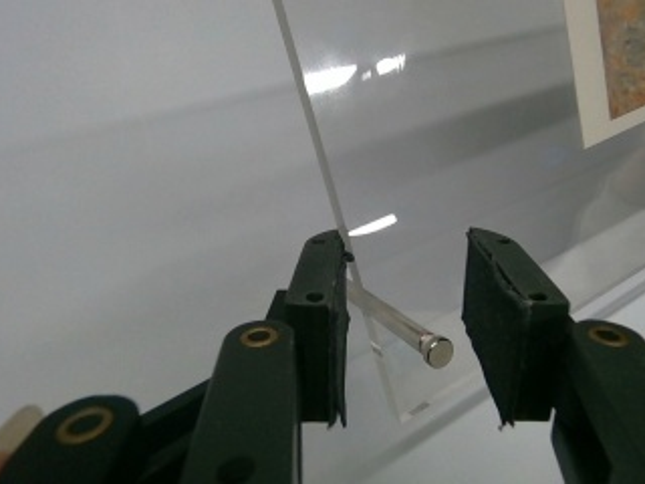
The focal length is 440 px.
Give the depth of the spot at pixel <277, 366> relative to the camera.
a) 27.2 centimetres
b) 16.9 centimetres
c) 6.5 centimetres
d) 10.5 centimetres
c
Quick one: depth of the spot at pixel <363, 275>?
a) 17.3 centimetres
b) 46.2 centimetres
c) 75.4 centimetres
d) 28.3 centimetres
a
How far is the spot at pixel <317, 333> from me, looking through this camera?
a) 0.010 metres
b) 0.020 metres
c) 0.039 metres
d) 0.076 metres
d
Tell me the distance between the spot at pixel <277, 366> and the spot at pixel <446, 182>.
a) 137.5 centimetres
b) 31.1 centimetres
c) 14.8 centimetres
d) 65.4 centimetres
c
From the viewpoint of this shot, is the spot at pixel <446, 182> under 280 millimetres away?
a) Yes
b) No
a
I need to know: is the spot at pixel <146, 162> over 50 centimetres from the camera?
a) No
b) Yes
a
